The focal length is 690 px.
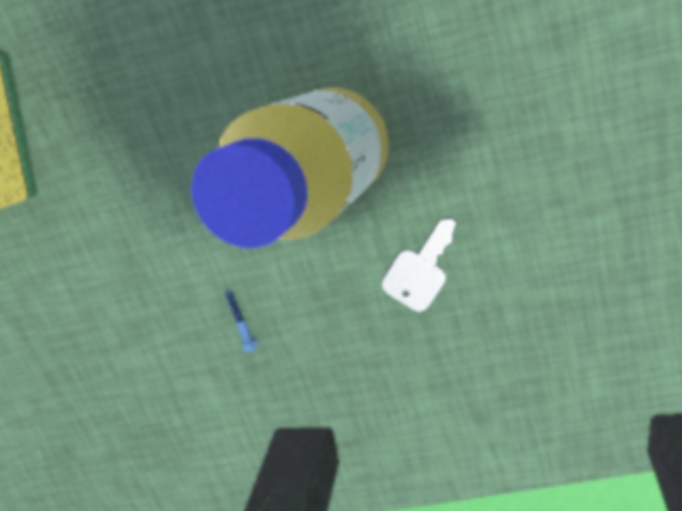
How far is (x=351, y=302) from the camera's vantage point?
0.32m

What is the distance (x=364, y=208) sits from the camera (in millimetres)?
303

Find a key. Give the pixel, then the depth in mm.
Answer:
[420,270], 302 mm

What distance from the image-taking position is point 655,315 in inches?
11.11

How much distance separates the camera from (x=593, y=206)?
276 millimetres

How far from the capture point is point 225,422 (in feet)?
1.18

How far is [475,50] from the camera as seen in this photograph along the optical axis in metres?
0.27

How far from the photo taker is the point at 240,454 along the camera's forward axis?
0.36 m

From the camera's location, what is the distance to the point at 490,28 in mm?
267

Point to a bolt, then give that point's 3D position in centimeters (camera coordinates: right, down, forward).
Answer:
(240, 321), at (-4.5, 3.2, 33.2)

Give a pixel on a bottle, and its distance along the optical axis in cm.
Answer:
[289, 167], 20.5 cm
